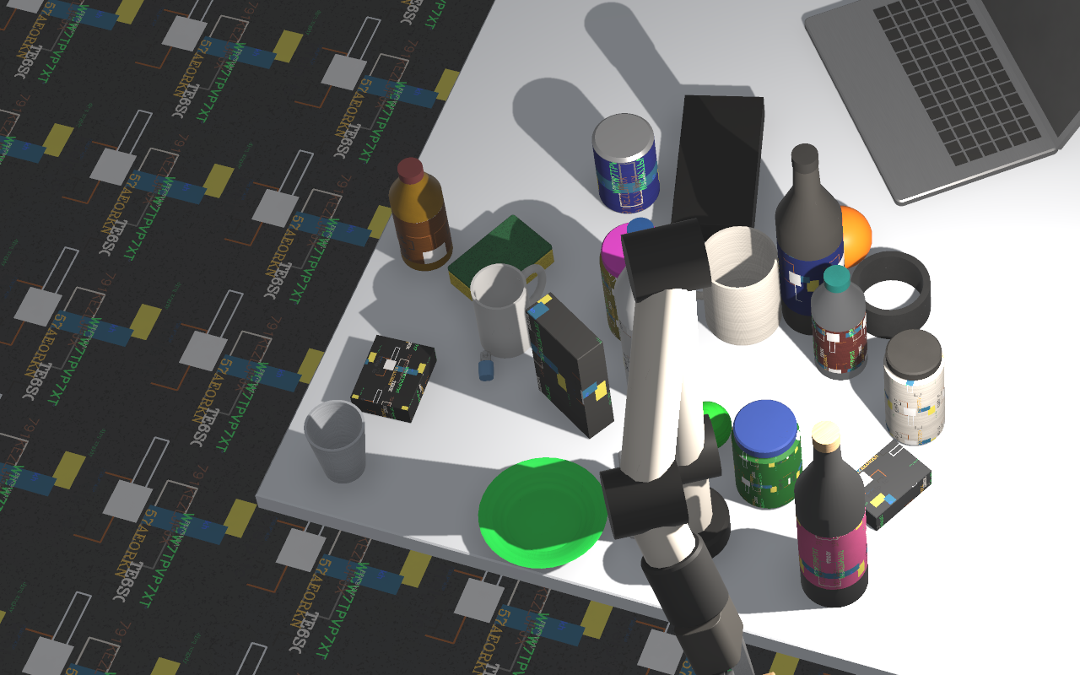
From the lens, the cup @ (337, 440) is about 14.2 ft away.
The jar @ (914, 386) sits 13.6 ft from the camera.
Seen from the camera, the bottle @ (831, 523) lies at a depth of 13.1 ft.
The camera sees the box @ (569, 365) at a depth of 13.8 ft.
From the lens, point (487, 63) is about 15.2 ft away.
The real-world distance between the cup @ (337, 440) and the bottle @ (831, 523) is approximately 2.1 ft.
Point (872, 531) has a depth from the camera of 13.8 ft.
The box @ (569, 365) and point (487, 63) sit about 1.9 ft from each other.
